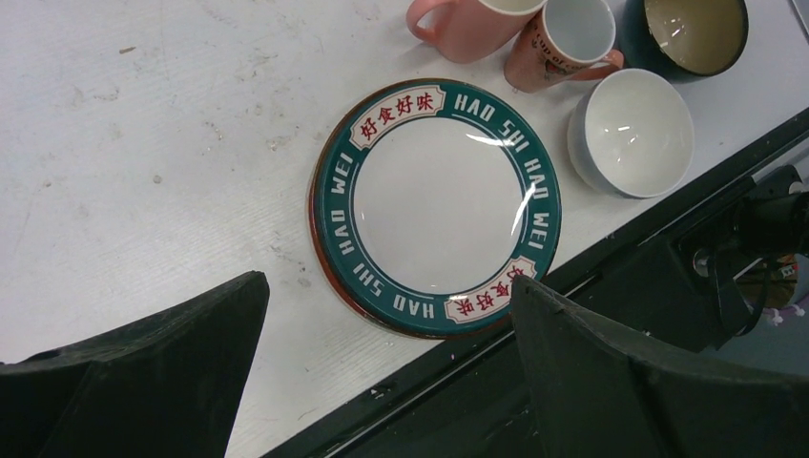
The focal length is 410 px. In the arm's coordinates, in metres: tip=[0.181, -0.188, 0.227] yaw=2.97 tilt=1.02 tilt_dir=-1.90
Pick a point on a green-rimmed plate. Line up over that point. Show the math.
Green-rimmed plate: at (436, 212)
Going straight down, the gripper lands at: (343, 280)
Offset right in the picture ~ 0.078 m
Offset up in the picture ~ 0.058 m
Picture right, in the arm's axes = (cos(yaw), sin(yaw)) = (cos(2.97), sin(2.97)) = (-0.985, 0.171)
Picture up, in the arm's axes = (-sin(yaw), cos(yaw)) = (-0.171, -0.985)
Move = offset right * picture right + offset up * picture up = 0.078 * (-0.985, 0.171) + 0.058 * (-0.171, -0.985) = (-0.087, -0.044) m
Target = tip + move = (0.181, -0.188) + (-0.087, -0.044) = (0.094, -0.232) m
Length of the move = sqrt((-0.087)**2 + (-0.044)**2) = 0.097 m
Lined up before moving (within 0.02 m)? 0.097 >= 0.02, so no
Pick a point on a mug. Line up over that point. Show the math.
Mug: at (566, 40)
Going straight down, the gripper lands at: (343, 280)
Offset right in the picture ~ 0.189 m
Offset up in the picture ~ 0.211 m
Picture right, in the arm's axes = (cos(yaw), sin(yaw)) = (cos(2.97), sin(2.97)) = (-0.985, 0.171)
Picture up, in the arm's axes = (-sin(yaw), cos(yaw)) = (-0.171, -0.985)
Move = offset right * picture right + offset up * picture up = 0.189 * (-0.985, 0.171) + 0.211 * (-0.171, -0.985) = (-0.222, -0.176) m
Target = tip + move = (0.181, -0.188) + (-0.222, -0.176) = (-0.041, -0.364) m
Length of the move = sqrt((-0.222)**2 + (-0.176)**2) = 0.283 m
Lined up before moving (within 0.02 m)? 0.283 >= 0.02, so no
